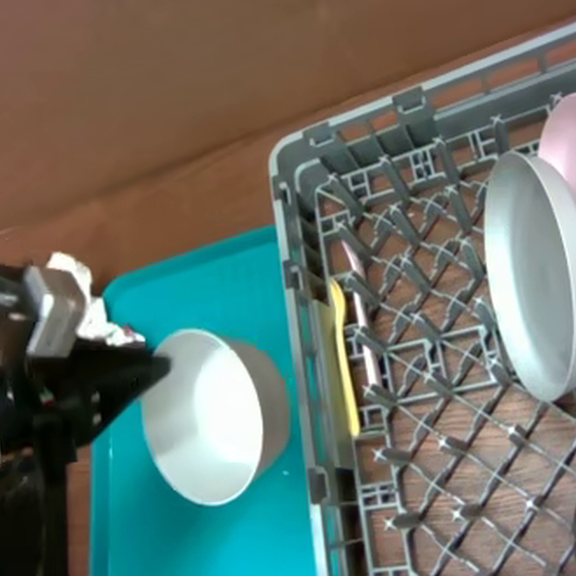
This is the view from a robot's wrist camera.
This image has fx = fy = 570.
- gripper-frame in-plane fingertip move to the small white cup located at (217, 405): 2.8 inches left, 7.2 inches down
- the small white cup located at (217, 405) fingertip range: 13.7 inches
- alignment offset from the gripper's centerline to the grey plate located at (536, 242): 6.8 inches right, 2.8 inches down
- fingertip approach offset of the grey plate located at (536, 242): 13.5 inches
